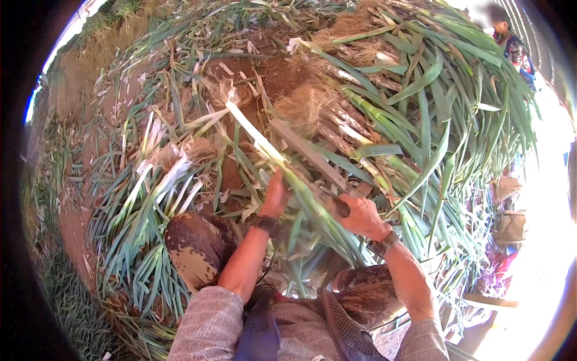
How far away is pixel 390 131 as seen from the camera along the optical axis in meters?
0.497

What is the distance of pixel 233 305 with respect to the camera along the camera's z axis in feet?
0.840

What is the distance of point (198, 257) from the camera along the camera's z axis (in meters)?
0.304

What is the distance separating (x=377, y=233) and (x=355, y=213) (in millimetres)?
72

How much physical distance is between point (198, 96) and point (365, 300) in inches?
44.63

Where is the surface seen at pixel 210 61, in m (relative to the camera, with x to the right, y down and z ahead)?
(-0.560, -0.756, 0.857)

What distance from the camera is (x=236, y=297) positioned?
0.285 metres

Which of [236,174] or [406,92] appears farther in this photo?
[236,174]

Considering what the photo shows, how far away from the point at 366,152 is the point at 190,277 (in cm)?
54.1

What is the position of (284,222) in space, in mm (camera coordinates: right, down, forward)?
(-75, 172, 804)

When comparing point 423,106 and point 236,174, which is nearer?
point 423,106

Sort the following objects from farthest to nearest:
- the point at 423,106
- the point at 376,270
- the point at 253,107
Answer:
the point at 253,107 → the point at 376,270 → the point at 423,106

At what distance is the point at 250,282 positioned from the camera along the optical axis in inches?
14.04

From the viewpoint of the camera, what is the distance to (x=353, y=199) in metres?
0.435

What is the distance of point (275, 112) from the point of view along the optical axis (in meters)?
0.552

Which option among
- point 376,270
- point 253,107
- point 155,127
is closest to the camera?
point 376,270

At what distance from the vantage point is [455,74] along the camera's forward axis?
320 millimetres

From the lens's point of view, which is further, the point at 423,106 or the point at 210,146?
the point at 210,146

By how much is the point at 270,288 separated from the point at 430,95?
2.382ft

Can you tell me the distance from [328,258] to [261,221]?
20.76 inches

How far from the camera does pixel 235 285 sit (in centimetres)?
33.2

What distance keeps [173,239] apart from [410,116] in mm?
742

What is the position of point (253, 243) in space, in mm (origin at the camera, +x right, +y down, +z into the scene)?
(-113, 140, 407)
